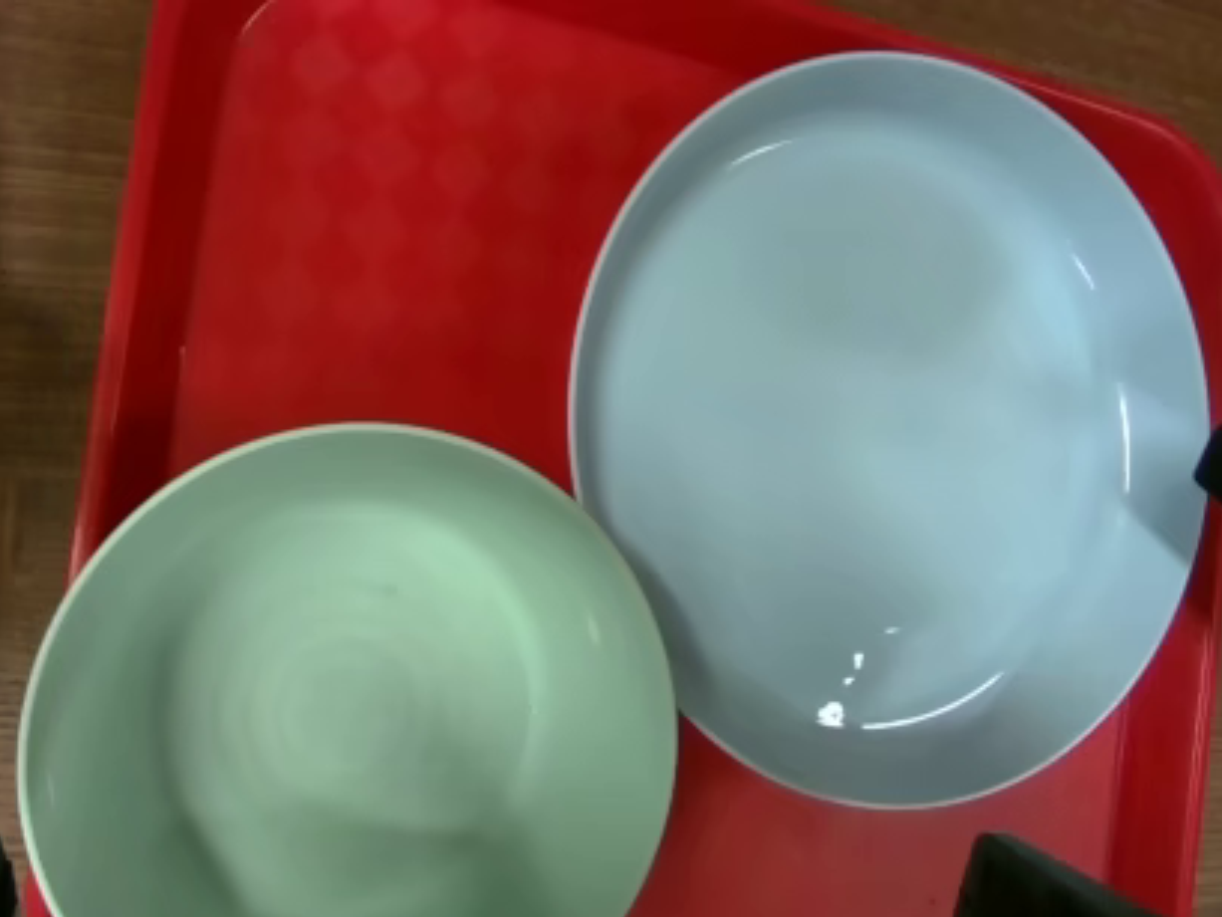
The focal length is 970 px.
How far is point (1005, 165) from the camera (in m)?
0.261
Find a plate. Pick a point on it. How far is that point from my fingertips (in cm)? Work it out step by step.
Where the fingertips would meet: at (485, 882), depth ≈ 9.5 cm
Plate: at (894, 413), depth ≈ 25.9 cm
Forward = object depth - fingertip depth = 25.9 - 9.5 = 16.4 cm
Right of the fingertips ≈ 10.8 cm
Down from the fingertips ≈ -6.7 cm
Total distance = sqrt(forward^2 + right^2 + down^2) = sqrt(16.4^2 + 10.8^2 + (-6.7)^2) = 20.7 cm
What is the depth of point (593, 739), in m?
0.214
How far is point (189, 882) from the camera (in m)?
0.195
